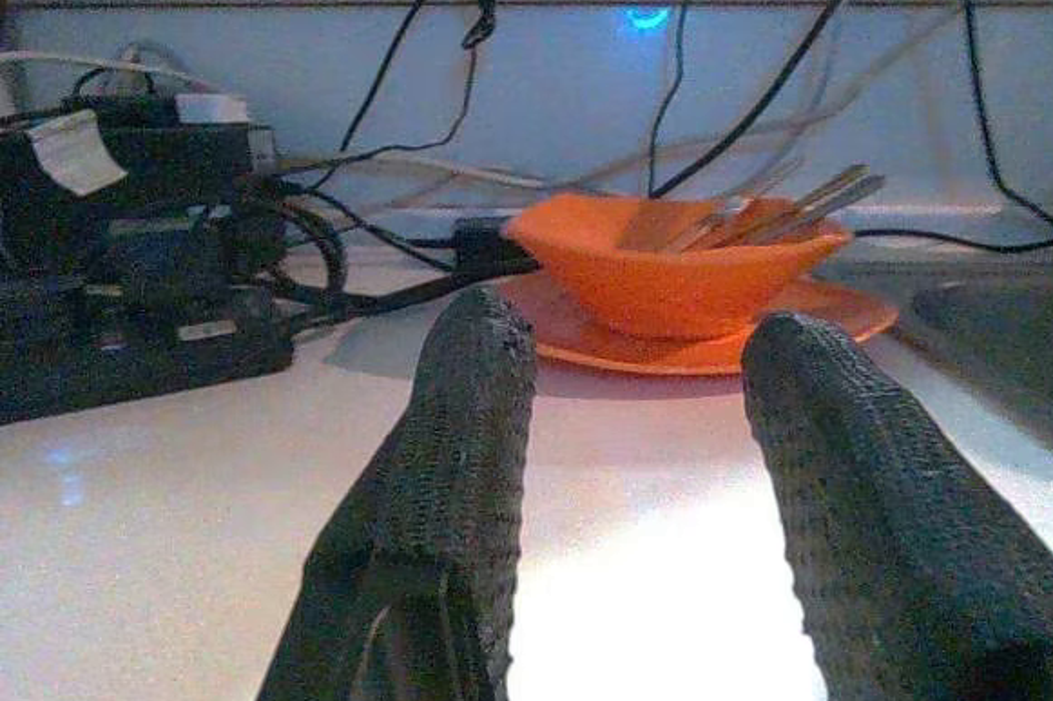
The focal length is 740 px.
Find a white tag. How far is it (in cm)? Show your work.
Location: (75, 149)
Endpoints: (56, 119), (95, 192)
Apparent size = sqrt((95 - 56)^2 + (192 - 119)^2) = 83 px
Physical size ≈ 4.8 cm
Distance = focal length * physical size / apparent size = 740 * 4.8 / 83 = 42.8 cm
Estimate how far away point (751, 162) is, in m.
0.61
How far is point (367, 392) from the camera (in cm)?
34.6
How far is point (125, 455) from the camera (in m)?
0.29
